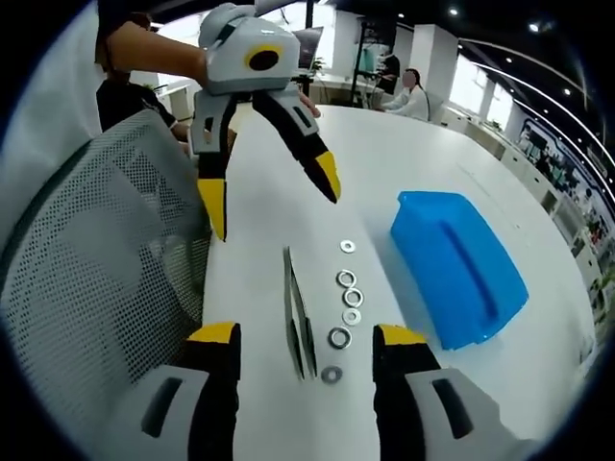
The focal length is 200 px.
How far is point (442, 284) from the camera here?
0.143m

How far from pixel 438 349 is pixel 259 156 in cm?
38.0

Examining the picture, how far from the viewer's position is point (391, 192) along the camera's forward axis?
0.290m

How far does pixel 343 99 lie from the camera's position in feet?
6.675

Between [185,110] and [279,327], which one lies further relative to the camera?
[185,110]

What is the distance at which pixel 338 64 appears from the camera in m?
2.808

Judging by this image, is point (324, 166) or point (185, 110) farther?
point (185, 110)

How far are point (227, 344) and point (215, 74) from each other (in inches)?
6.92

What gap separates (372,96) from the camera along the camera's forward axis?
1914mm

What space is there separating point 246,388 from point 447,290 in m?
0.176

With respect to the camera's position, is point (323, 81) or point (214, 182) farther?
point (323, 81)

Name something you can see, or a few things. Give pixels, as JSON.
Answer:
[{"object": "mesh-backed chair", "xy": [87, 241]}]

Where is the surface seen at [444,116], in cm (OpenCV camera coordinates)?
(234.5, -206.4, 250.3)

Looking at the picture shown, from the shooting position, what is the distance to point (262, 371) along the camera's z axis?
0.125 meters

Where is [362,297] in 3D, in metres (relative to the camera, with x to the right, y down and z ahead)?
(0.048, 0.055, 0.172)

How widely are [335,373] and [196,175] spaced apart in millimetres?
269

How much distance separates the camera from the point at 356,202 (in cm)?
26.5

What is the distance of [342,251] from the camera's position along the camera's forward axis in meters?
0.208
